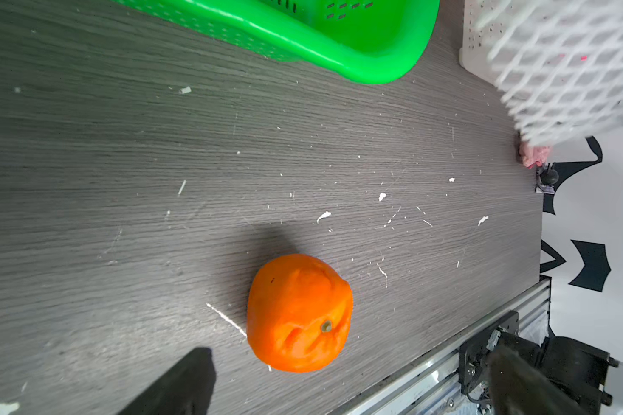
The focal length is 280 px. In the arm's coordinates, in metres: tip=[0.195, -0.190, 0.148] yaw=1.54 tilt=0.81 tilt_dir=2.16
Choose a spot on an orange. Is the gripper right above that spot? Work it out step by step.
Orange: pixel (300, 297)
Spot straight below the gripper: (218, 277)
Offset right in the picture ≈ 0.031 m
Offset up in the picture ≈ -0.006 m
Picture right, in the arm's axes = (cos(yaw), sin(yaw)) = (cos(1.54), sin(1.54)) = (0.031, 1.000)
Picture up, in the arm's axes = (-sin(yaw), cos(yaw)) = (-1.000, 0.031)
Move = offset right * picture right + offset up * picture up = 0.031 * (0.031, 1.000) + (-0.006) * (-1.000, 0.031) = (0.007, 0.031) m
Target = tip + move = (0.195, -0.190) + (0.007, 0.031) = (0.202, -0.159) m
Length of the move = sqrt(0.007^2 + 0.031^2) = 0.032 m
Lined up (within 0.02 m)? 0.032 >= 0.02, so no
